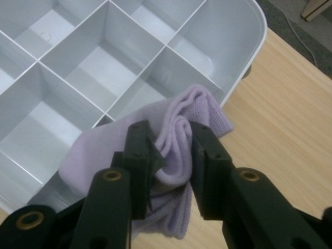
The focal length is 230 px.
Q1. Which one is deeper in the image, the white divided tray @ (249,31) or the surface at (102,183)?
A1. the white divided tray @ (249,31)

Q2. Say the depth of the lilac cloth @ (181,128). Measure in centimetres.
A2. 9.0 cm

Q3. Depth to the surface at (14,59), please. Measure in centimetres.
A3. 18.6 cm

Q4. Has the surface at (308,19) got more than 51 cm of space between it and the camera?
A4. yes

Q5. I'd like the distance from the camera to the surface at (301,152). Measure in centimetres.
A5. 27.2 cm

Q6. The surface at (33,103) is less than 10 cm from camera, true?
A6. no

